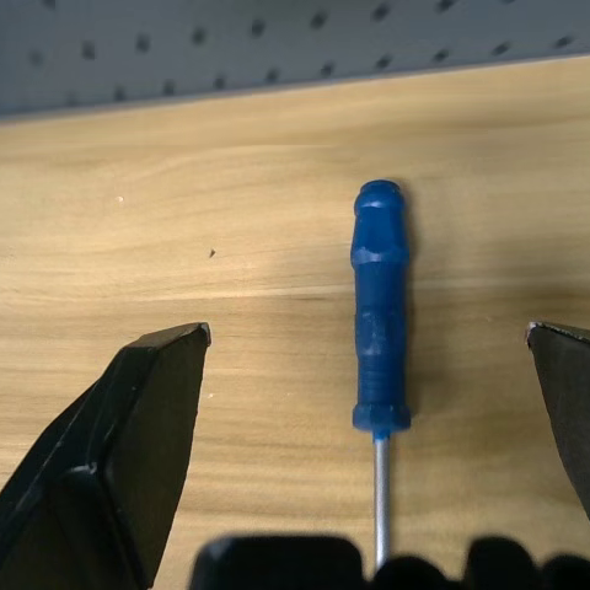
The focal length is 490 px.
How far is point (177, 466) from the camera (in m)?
0.08
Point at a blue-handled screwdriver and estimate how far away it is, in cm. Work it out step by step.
Location: (381, 255)
Edge pixels: (357, 374), (403, 374)
Span in the image = 403 − 357 = 46 px
Real span ≈ 1.5 cm
Distance = focal length × real span / span in the image = 490 × 1.5 / 46 = 16.0 cm
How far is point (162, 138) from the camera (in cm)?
21.9
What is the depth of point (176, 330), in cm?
10.0
